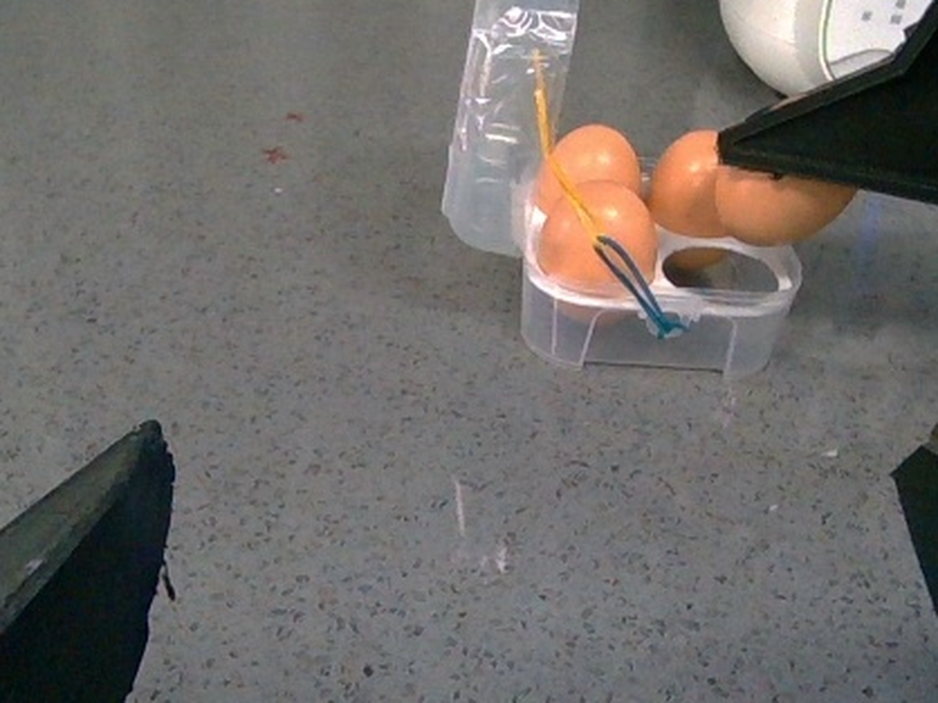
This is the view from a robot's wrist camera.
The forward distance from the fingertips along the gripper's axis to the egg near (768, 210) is 19 cm.
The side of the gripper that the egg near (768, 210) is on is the right.
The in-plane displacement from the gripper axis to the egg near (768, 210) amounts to 10 cm to the right and 6 cm down.
